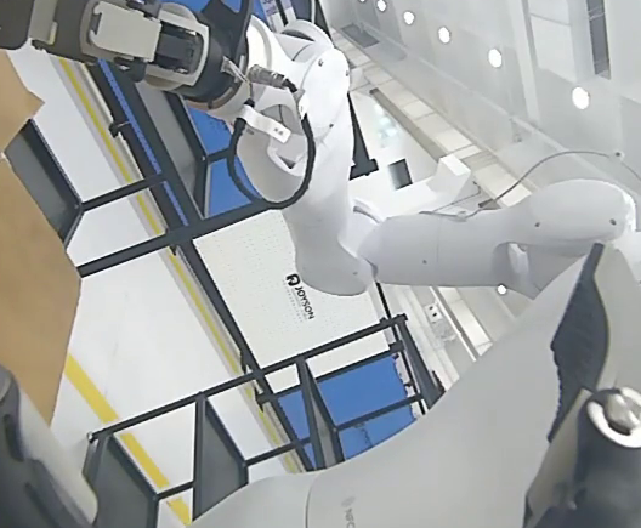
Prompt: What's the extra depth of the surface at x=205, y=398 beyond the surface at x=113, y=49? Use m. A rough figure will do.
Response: 1.5 metres

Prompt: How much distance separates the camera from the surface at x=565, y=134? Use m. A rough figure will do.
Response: 6.4 metres

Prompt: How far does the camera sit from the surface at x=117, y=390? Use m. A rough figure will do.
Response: 2.2 metres

